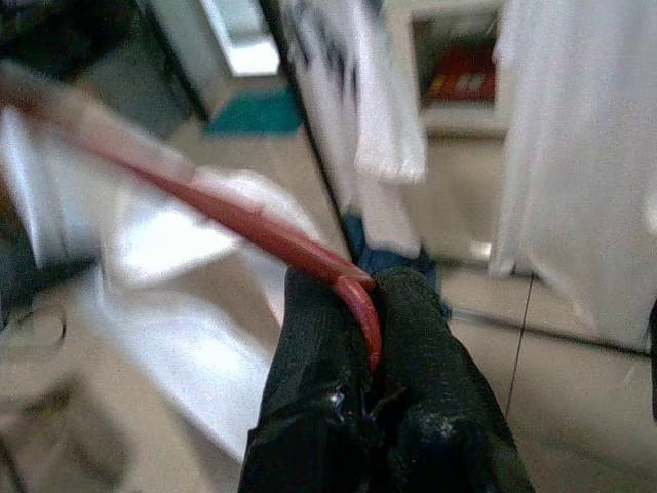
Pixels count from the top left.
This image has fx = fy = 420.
The estimated depth of pixel (539, 220) from the camera is 80.4 centimetres.
The actual distance between pixel (603, 115) and pixel (262, 407) is close to 66.9 centimetres.
Pixel (603, 115) appears at a camera distance of 56.9 centimetres.
